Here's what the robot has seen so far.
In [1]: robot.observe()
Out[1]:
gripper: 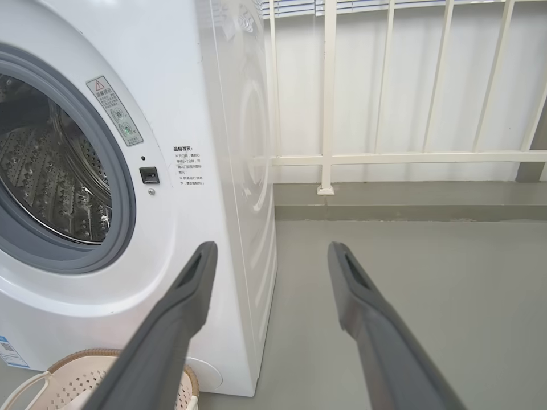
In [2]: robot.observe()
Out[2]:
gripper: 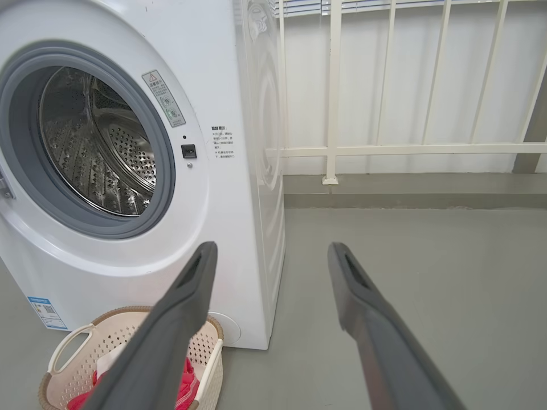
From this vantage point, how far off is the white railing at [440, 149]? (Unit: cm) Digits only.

126.8

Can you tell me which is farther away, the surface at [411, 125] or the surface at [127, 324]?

surface at [411, 125]

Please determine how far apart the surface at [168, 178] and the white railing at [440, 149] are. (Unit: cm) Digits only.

123.3

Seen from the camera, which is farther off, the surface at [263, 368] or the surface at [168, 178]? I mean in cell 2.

surface at [263, 368]

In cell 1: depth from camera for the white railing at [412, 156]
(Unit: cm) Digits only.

121.1

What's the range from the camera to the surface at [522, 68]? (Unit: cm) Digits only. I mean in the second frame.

120.0

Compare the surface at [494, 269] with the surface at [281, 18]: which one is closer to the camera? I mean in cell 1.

surface at [494, 269]

